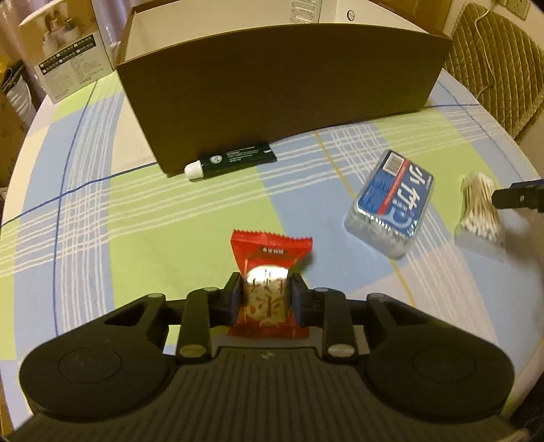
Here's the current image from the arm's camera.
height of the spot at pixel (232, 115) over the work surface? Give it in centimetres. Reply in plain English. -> It's 4.6 centimeters up.
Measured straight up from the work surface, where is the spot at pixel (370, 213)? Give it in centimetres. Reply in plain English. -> It's 2.9 centimeters up.
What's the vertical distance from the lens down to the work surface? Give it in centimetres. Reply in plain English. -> The camera is at 17.6 centimeters.
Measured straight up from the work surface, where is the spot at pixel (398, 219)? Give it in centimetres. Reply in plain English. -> It's 3.0 centimeters up.
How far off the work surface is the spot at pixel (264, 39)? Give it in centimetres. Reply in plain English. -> It's 11.0 centimeters up.
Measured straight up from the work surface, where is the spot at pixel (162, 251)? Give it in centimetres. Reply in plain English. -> Its height is 0.0 centimeters.
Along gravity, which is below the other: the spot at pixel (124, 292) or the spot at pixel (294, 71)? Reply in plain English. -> It's the spot at pixel (124, 292).
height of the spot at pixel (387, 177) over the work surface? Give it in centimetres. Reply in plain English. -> It's 2.9 centimeters up.
